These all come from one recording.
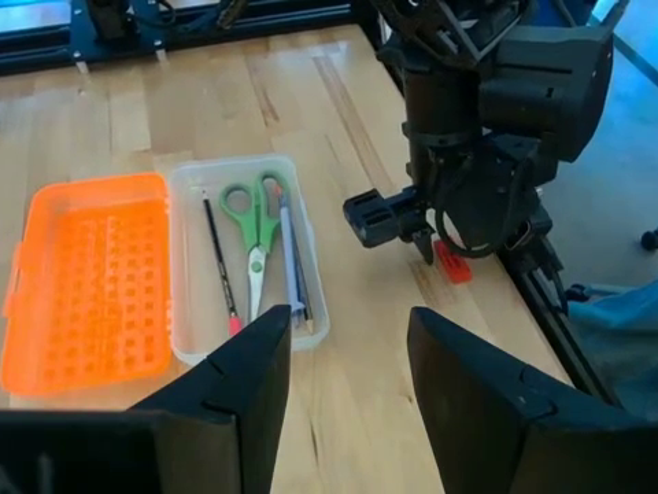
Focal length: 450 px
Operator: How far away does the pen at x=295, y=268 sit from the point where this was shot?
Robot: 431 mm
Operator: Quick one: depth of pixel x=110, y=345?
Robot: 386 mm
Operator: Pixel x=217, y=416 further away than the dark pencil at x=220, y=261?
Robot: nope
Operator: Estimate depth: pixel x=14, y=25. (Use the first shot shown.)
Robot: 626 mm
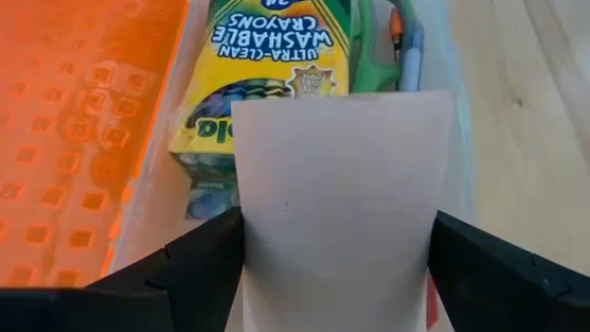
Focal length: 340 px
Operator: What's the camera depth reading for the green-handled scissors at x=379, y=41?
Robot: 193 mm
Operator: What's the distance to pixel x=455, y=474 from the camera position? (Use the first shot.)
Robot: 80 mm
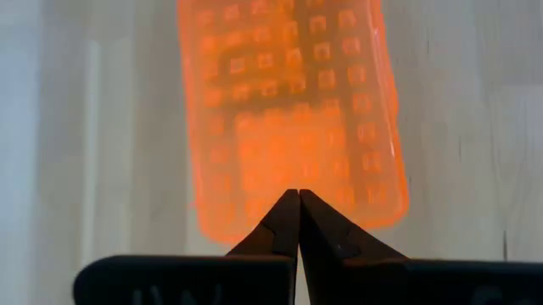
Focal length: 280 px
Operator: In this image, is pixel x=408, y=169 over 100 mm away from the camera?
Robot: yep
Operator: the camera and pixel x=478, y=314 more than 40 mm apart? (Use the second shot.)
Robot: yep
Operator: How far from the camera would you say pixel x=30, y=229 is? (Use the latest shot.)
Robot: 235 mm
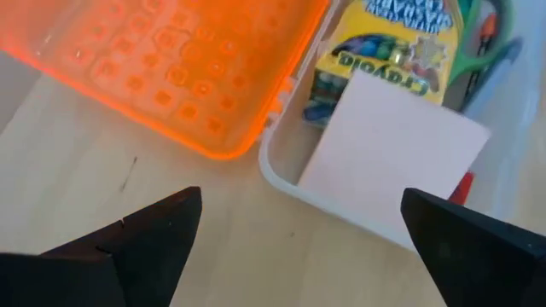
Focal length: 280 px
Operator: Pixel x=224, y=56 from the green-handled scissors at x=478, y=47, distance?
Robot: 183 mm
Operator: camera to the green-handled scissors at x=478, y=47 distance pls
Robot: 200 mm
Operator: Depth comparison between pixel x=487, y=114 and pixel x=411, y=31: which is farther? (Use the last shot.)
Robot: pixel x=487, y=114
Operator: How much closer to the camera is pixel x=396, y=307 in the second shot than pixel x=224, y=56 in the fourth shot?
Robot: 86 mm
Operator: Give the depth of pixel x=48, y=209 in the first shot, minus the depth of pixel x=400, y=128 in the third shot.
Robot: 234 mm
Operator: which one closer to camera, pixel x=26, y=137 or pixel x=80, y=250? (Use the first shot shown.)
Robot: pixel x=80, y=250
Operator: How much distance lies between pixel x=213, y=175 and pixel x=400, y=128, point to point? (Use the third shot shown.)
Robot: 149 mm
